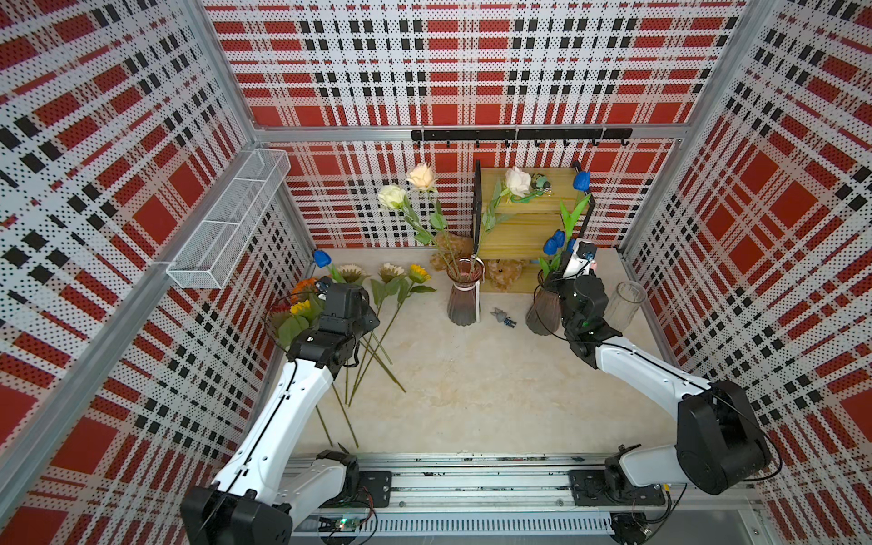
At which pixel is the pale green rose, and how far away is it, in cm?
(393, 195), 80.2 cm
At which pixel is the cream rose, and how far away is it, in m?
(422, 175), 0.778 m
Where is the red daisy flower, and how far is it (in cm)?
(278, 314), 100.8 cm
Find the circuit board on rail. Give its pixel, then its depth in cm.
(327, 523), 73.3 cm
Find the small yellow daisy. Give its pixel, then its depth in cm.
(306, 304), 101.3 cm
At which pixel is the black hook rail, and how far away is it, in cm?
(566, 135), 91.1 cm
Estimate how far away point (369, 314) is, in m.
0.703
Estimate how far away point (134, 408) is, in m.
0.587
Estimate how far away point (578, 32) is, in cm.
75.5
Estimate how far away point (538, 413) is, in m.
0.868
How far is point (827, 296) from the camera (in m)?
0.602
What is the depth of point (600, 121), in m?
0.914
